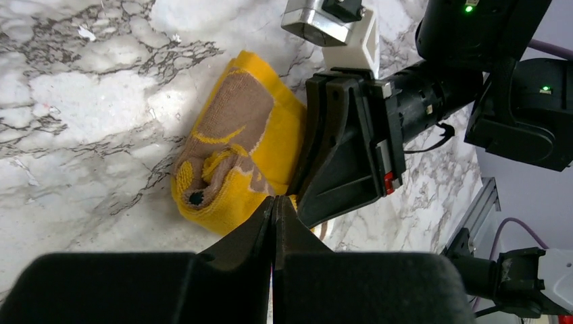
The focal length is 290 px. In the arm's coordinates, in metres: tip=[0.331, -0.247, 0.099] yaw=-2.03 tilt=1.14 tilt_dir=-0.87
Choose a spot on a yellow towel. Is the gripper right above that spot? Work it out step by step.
Yellow towel: at (235, 163)
Where the gripper would land: (232, 201)
Offset right in the image: about 0.004 m
Offset up in the image: about 0.024 m
Image right, in the arm's axes = (cos(yaw), sin(yaw)) = (cos(-2.03), sin(-2.03)) = (-0.443, -0.896)
Image up, in the arm's axes = (-sin(yaw), cos(yaw)) = (0.896, -0.443)
Move = offset right * image right + offset up * image up = 0.004 * (-0.443, -0.896) + 0.024 * (0.896, -0.443) = (0.020, -0.014) m
Target = tip + move = (0.331, -0.247) + (0.020, -0.014) = (0.351, -0.261) m
Length of the move = sqrt(0.020^2 + (-0.014)^2) = 0.024 m
Lined up (within 0.02 m)? 0.024 >= 0.02, so no
